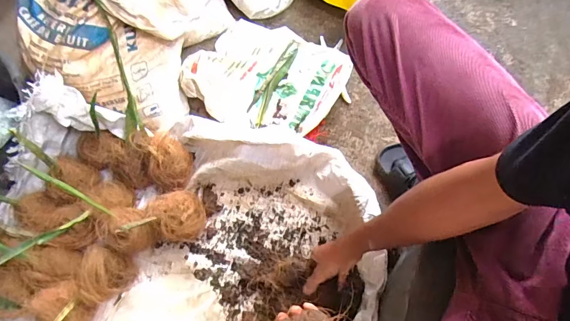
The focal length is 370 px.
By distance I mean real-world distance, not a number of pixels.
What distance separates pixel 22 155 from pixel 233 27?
52.4 centimetres

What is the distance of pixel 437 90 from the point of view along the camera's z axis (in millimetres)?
454

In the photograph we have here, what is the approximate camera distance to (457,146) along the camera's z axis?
45.9 cm

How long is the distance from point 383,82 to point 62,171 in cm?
59.9

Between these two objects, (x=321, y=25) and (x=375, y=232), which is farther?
(x=321, y=25)

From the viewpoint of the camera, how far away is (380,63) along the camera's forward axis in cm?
47.3

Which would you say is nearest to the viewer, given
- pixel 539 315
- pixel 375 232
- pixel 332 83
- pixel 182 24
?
pixel 539 315

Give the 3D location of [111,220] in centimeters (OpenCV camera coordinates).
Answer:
(-31.9, 11.0, 67.2)

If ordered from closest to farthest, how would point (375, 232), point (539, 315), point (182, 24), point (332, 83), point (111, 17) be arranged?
point (539, 315) < point (375, 232) < point (111, 17) < point (182, 24) < point (332, 83)

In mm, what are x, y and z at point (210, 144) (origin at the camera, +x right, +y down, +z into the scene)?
(-154, -34, 755)

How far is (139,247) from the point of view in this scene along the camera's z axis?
0.699 metres

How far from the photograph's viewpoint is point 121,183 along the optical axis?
0.756 meters

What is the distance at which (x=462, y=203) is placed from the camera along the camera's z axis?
0.412 meters

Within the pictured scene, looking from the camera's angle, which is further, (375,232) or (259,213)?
(259,213)

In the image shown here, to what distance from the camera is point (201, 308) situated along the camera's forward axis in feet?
2.251

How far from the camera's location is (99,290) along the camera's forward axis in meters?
0.655

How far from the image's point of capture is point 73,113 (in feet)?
2.238

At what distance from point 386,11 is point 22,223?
730 mm

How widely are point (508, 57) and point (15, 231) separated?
1.128 meters

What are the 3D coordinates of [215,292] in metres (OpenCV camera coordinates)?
(-0.136, 0.259, 0.719)

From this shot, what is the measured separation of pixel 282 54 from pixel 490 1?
0.565m

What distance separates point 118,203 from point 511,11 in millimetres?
1039

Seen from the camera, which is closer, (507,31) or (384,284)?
(384,284)
